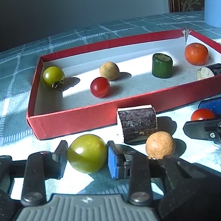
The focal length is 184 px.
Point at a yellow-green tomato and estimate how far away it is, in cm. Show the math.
Position in the image: (87, 153)
Edges: (74, 168), (102, 139)
Apparent span = sqrt((102 - 74)^2 + (168 - 139)^2) = 40 px
Real span ≈ 3.2 cm
Distance from the camera = focal length * real span / apparent span = 184 * 3.2 / 40 = 14.7 cm
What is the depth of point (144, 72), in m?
0.28
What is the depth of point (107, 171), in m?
0.15
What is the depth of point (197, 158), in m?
0.14
